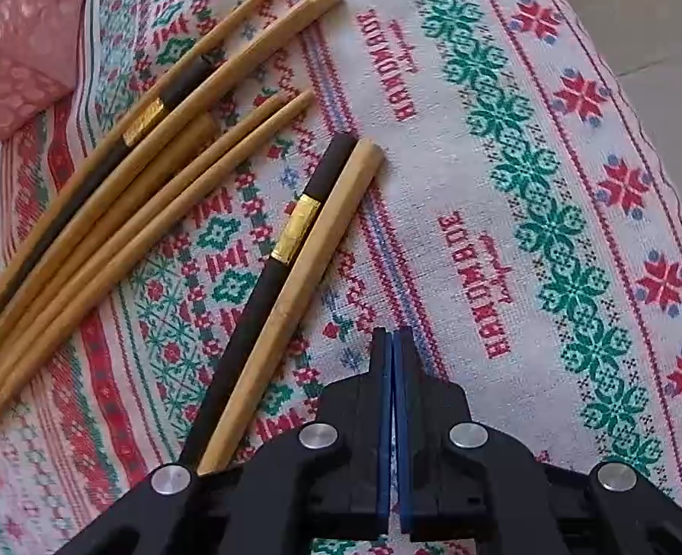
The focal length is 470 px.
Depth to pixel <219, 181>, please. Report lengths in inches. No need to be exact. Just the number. 6
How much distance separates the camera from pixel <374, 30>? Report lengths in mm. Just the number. 132
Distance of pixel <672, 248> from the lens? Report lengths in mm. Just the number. 103
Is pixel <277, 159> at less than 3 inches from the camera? no
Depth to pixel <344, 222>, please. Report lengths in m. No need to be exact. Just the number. 0.13
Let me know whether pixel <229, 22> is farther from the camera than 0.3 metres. no
